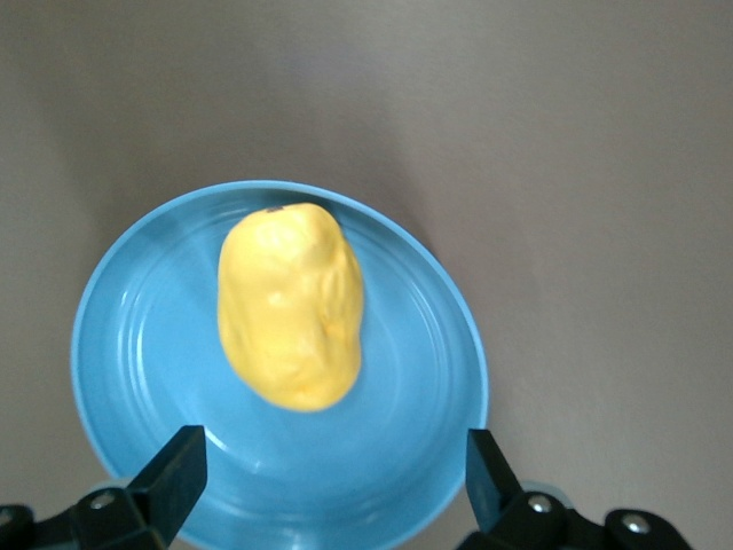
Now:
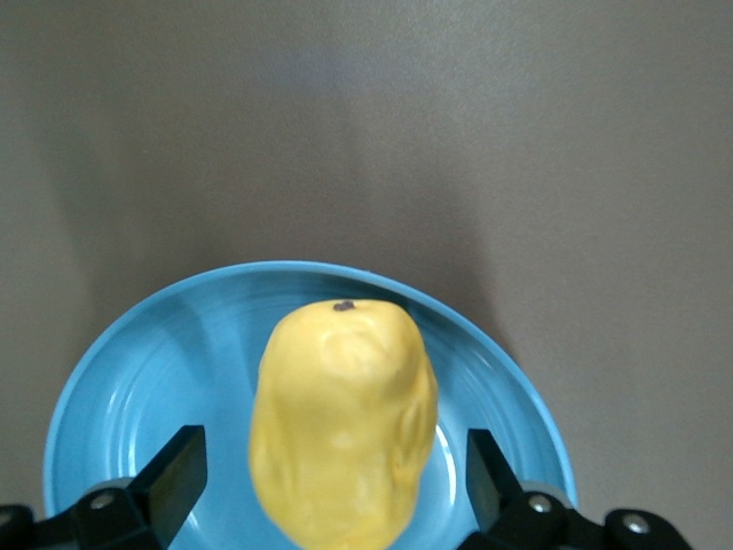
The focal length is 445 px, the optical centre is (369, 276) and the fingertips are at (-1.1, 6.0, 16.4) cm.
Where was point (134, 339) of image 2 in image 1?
[133, 256]
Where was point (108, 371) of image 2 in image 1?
[116, 282]
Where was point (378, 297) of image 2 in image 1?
[306, 201]
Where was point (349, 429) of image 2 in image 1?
[281, 291]
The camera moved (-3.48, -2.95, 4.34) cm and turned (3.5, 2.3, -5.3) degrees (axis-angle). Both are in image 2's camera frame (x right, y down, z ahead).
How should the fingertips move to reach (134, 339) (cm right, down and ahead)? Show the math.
In image 1: (133, 256)
Lens distortion: small
With the camera's turn undone = (133, 256) rotated by (-3.5, -2.3, 5.3) degrees = (112, 260)
Shift in y = 260 − 339 = -79 px
Pixels from centre = 260 − 276 = -16 px
Depth = (focal length × move down − pixels from centre × move ahead) / shift = (445 × (-2.95) − (-16) × 4.34) / (-79) = (-1312.75 − (-69.44)) / (-79) = -1243.31 / (-79) = 15.7 cm
Right of the camera = (x − centre x) × depth / focal length = (134 − 369) × 15.7 / 445 = -8.3 cm
Down from the camera = (y − centre y) × depth / focal length = (339 − 276) × 15.7 / 445 = 2.2 cm
Offset = (right, down, depth) − fingertips = (-8.3, 2.2, 15.7) − (-1.1, 6.0, 16.4) = (-7.2, -3.8, -0.7) cm
Is that point where the fingertips would close? no
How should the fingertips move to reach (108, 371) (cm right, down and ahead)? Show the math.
In image 1: (116, 282)
Lens distortion: small
With the camera's turn undone = (116, 282) rotated by (-3.5, -2.3, 5.3) degrees = (91, 285)
Shift in y = 285 − 371 = -86 px
Pixels from centre = 285 − 276 = 9 px
Depth = (focal length × move down − pixels from centre × move ahead) / shift = (445 × (-2.95) − 9 × 4.34) / (-86) = (-1312.75 − 39.06) / (-86) = -1351.81 / (-86) = 15.7 cm
Right of the camera = (x − centre x) × depth / focal length = (108 − 369) × 15.7 / 445 = -9.2 cm
Down from the camera = (y − centre y) × depth / focal length = (371 − 276) × 15.7 / 445 = 3.4 cm
Offset = (right, down, depth) − fingertips = (-9.2, 3.4, 15.7) − (-1.1, 6.0, 16.4) = (-8.1, -2.6, -0.7) cm
Is that point where the fingertips would close? no
